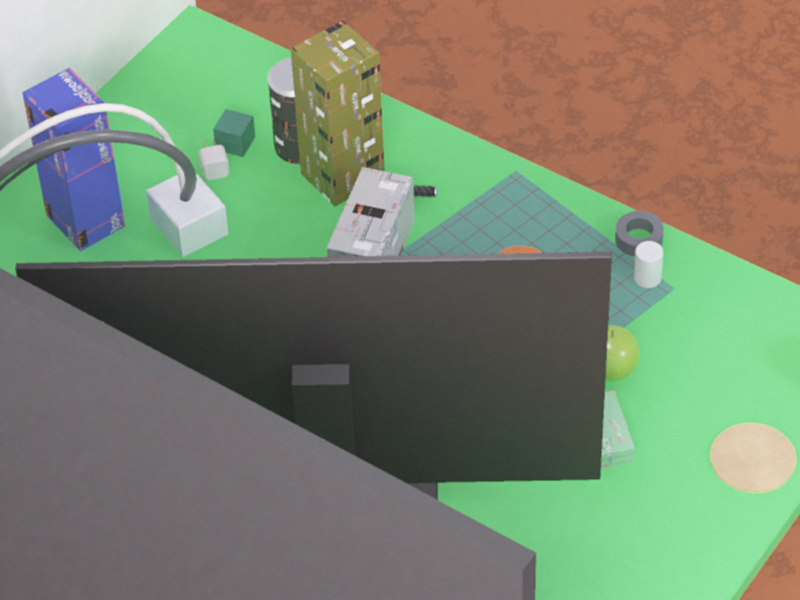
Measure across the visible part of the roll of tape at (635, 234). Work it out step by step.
Real size ≈ 5.5 cm
Opposite edges: (615, 234), (663, 234)
Size in pixels = 663 - 615 = 48 px
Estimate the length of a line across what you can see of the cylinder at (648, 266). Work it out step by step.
Real size ≈ 5.4 cm
Opposite edges: (647, 287), (650, 241)
Size in pixels = √((650 - 647)² + (287 - 241)²) = 46 px
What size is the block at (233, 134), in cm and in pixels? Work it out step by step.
Real size ≈ 4.7 cm
Opposite edges: (225, 148), (245, 114)
Size in pixels = √((245 - 225)² + (148 - 114)²) = 39 px
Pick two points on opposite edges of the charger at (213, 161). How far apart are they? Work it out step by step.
Real size ≈ 3.7 cm
Opposite edges: (211, 147), (217, 177)
Size in pixels = √((217 - 211)² + (177 - 147)²) = 31 px
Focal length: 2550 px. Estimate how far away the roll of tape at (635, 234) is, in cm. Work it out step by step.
Depth = focal length · real size / size in pixels = 2550 · 5.5 / 48 = 292.2 cm
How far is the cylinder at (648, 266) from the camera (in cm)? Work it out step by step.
Depth = focal length · real size / size in pixels = 2550 · 5.4 / 46 = 299.3 cm
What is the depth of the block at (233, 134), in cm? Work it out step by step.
Depth = focal length · real size / size in pixels = 2550 · 4.7 / 39 = 307.3 cm
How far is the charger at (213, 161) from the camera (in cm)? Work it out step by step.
Depth = focal length · real size / size in pixels = 2550 · 3.7 / 31 = 304.4 cm
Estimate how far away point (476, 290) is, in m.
2.409
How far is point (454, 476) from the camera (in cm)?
262.9
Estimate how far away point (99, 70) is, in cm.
313.6
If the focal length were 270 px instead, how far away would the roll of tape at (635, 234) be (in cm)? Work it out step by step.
Depth = focal length · real size / size in pixels = 270 · 5.5 / 48 = 30.9 cm
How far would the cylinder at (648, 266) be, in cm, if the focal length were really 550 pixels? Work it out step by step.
Depth = focal length · real size / size in pixels = 550 · 5.4 / 46 = 64.6 cm
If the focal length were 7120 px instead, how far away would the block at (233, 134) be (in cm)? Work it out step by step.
Depth = focal length · real size / size in pixels = 7120 · 4.7 / 39 = 858.1 cm
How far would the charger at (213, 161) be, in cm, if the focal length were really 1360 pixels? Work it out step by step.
Depth = focal length · real size / size in pixels = 1360 · 3.7 / 31 = 162.3 cm
